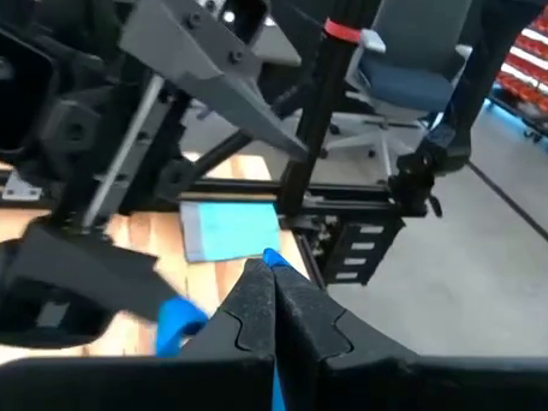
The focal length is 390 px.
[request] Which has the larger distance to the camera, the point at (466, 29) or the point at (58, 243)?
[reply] the point at (466, 29)
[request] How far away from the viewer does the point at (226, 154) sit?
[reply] approximately 568 mm
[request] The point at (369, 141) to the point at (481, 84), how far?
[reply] approximately 1832 mm
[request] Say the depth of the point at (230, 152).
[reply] approximately 566 mm
